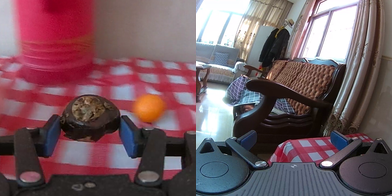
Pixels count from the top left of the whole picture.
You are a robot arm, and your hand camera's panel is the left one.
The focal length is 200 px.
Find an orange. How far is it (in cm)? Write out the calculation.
Location: (149, 107)
Edges: (138, 118), (160, 96)
Span in the image = √((160 - 138)² + (118 - 96)²) = 31 px
Physical span ≈ 4.1 cm
Depth = focal length · physical span / span in the image = 200 · 4.1 / 31 = 26.5 cm
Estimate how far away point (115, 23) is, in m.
0.432
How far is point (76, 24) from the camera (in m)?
0.308
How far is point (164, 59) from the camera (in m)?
0.453
